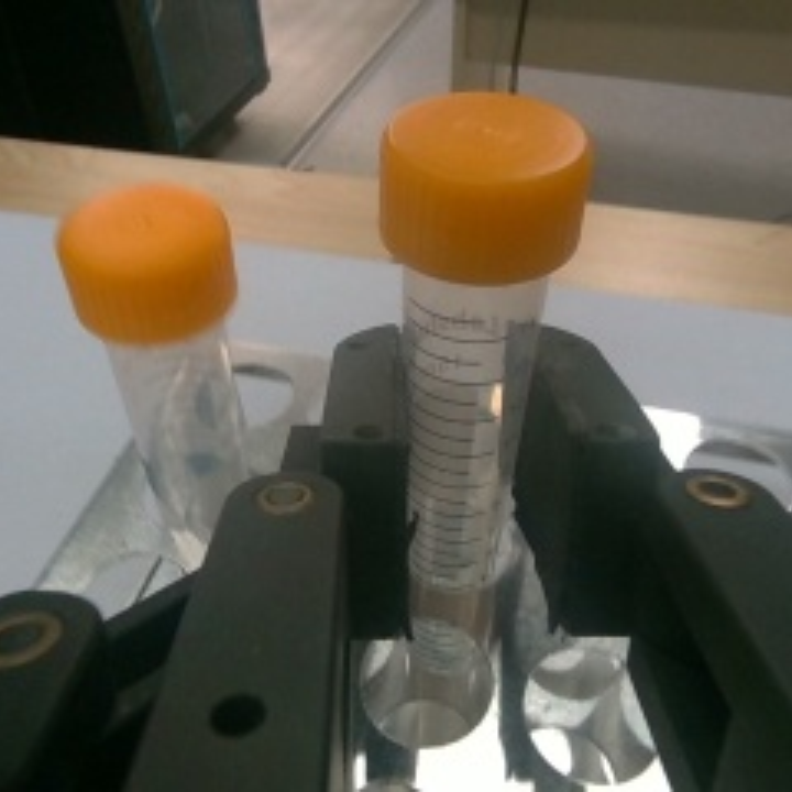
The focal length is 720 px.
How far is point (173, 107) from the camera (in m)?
1.48
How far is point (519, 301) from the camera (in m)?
0.07
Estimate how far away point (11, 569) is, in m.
0.20
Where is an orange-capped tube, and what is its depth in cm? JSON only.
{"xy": [143, 249], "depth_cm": 8.6}
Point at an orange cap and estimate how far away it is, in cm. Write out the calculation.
Position in the image: (483, 153)
Endpoints: (381, 188), (585, 188)
Size in the image = 585 - 381 = 204 px
Real size: about 1.8 cm
Distance from the camera = focal length * real size / size in the image = 720 * 1.8 / 204 = 6.4 cm
